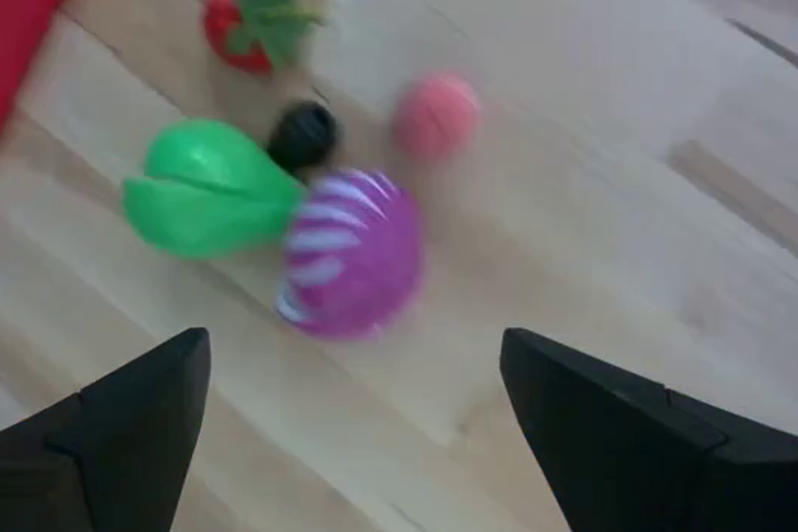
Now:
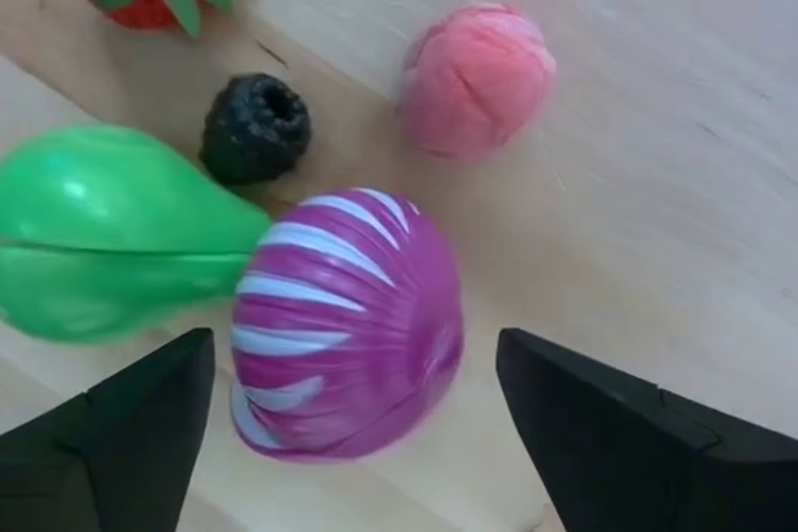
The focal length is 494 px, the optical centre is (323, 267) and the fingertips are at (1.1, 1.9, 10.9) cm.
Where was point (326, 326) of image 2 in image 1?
[343, 234]
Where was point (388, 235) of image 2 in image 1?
[381, 191]
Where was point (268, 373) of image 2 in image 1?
[306, 261]
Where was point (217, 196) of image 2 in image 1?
[278, 171]
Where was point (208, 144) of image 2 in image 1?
[274, 142]
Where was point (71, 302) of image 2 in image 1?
[188, 221]
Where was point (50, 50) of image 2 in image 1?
[173, 78]
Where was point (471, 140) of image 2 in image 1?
[433, 145]
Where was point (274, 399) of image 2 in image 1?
[309, 280]
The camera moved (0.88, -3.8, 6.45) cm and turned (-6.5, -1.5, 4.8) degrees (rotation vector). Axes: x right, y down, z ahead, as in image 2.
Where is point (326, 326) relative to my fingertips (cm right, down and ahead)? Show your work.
Match in image 1: (343, 234)
Lens distortion: small
Without the rotation = (343, 234) rotated by (6.5, 1.5, -4.8) degrees = (351, 175)
Disparity in y = 175 − 326 = -151 px
Pixels from centre = 175 − 267 = -92 px
Depth = (focal length × move down − pixels from centre × move ahead) / disparity = (494 × (-3.8) − (-92) × 6.45) / (-151) = (-1877.2 − (-593.4)) / (-151) = -1283.8 / (-151) = 8.5 cm
Right of the camera = (x − centre x) × depth / focal length = (326 − 323) × 8.5 / 494 = 0.1 cm
Down from the camera = (y − centre y) × depth / focal length = (326 − 267) × 8.5 / 494 = 1.0 cm
From the fingertips = (right, down, depth) − fingertips = (0.1, 1.0, 8.5) − (1.1, 1.9, 10.9) = (-1.0, -0.9, -2.4) cm
Would closing now pinch that exact spot? maybe
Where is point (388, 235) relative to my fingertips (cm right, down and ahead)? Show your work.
Match in image 1: (381, 191)
Lens distortion: small
Without the rotation = (381, 191) rotated by (6.5, 1.5, -4.8) degrees = (387, 127)
Disparity in y = 127 − 235 = -108 px
Pixels from centre = 127 − 267 = -140 px
Depth = (focal length × move down − pixels from centre × move ahead) / disparity = (494 × (-3.8) − (-140) × 6.45) / (-108) = (-1877.2 − (-903)) / (-108) = -974.2 / (-108) = 9.0 cm
Right of the camera = (x − centre x) × depth / focal length = (388 − 323) × 9.0 / 494 = 1.2 cm
Down from the camera = (y − centre y) × depth / focal length = (235 − 267) × 9.0 / 494 = -0.6 cm
From the fingertips = (right, down, depth) − fingertips = (1.2, -0.6, 9.0) − (1.1, 1.9, 10.9) = (0.1, -2.5, -1.9) cm
Would closing now pinch that exact spot? no
